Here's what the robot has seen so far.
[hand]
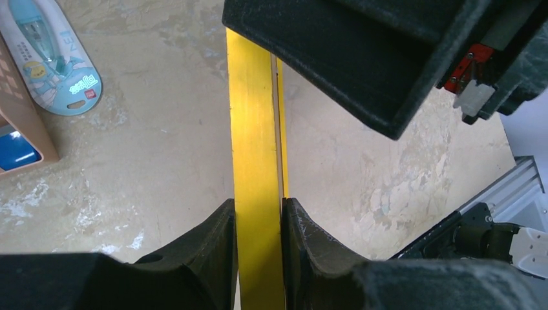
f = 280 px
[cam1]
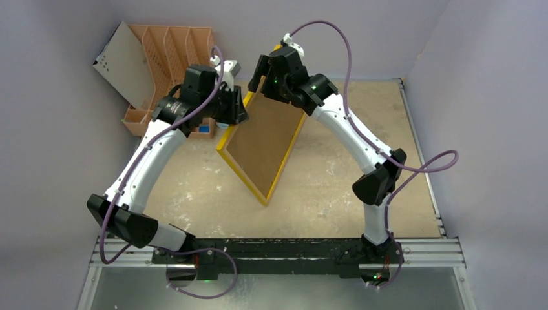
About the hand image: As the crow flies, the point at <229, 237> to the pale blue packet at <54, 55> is 40.7 cm.
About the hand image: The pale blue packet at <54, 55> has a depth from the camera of 35.5 cm.
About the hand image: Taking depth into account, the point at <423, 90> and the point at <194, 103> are 39.3 cm apart.
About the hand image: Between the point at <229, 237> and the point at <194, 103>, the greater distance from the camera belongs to the point at <194, 103>.
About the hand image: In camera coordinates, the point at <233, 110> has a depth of 12.1 cm.
